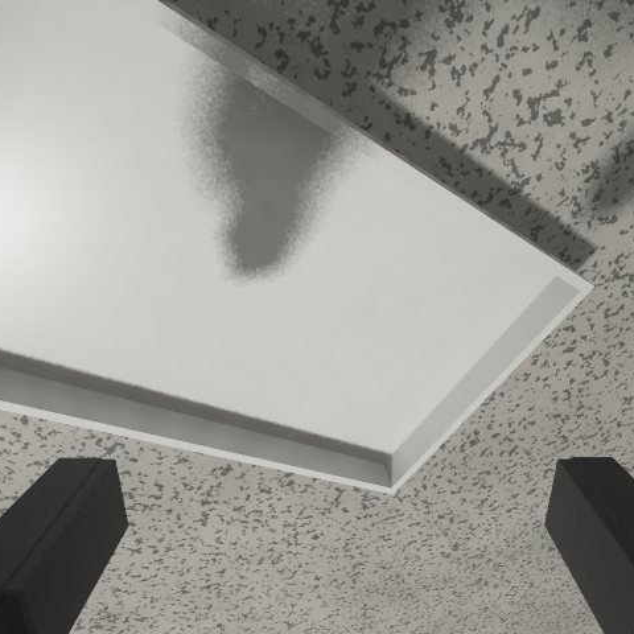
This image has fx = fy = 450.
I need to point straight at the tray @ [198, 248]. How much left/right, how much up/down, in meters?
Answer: left by 0.04 and up by 0.04
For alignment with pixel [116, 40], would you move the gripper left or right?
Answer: left
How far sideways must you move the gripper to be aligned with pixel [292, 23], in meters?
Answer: left by 0.01
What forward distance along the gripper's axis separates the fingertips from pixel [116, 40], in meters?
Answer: 0.04
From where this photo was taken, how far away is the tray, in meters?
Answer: 0.12
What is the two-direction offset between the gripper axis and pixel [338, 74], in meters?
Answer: right by 0.00 and up by 0.08
